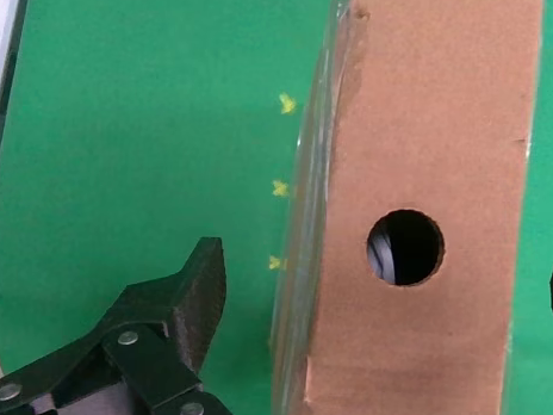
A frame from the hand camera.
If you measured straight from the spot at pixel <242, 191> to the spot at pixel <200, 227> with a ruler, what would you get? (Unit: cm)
3.8
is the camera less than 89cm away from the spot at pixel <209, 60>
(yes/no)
Yes.
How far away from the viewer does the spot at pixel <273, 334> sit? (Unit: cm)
36.2
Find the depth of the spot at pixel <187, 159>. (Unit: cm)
37.1
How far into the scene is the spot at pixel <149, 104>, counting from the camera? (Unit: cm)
37.4
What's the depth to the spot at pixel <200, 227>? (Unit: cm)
37.0
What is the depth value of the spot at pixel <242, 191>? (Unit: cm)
36.9
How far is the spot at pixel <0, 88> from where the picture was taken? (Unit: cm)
38.3
